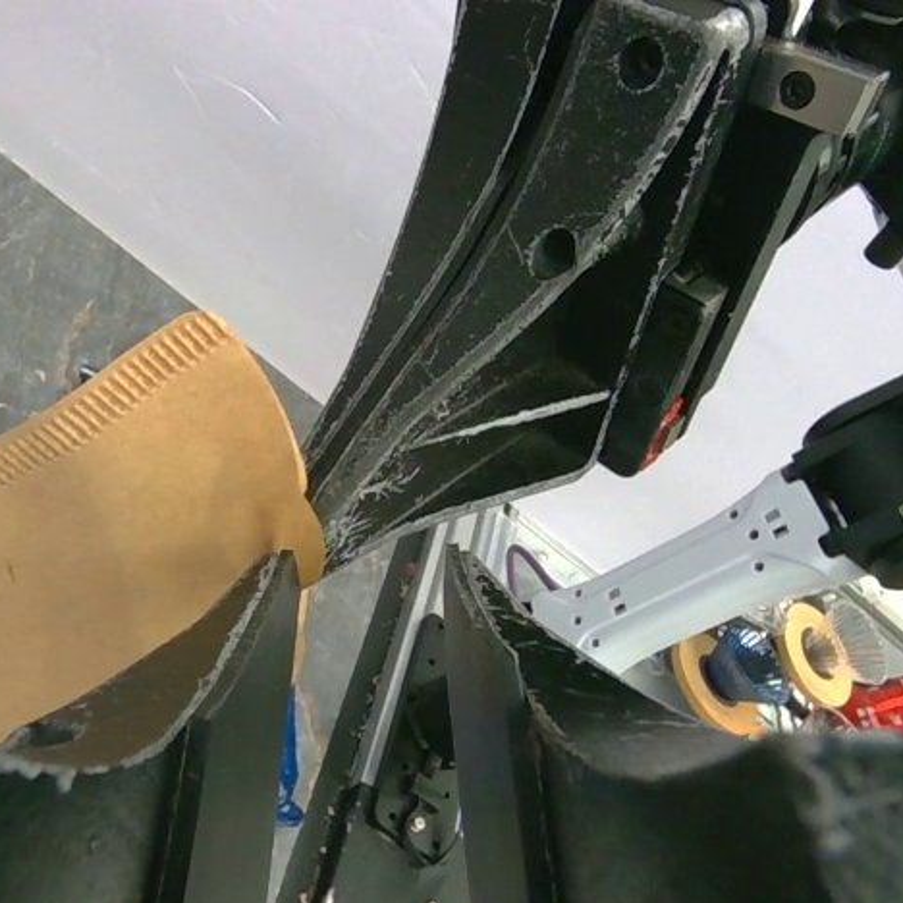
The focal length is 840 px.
- the filter at <66, 523> range from camera: 16.5 centimetres
- the filter at <66, 523> left/right from fingers: left: 6.0 centimetres
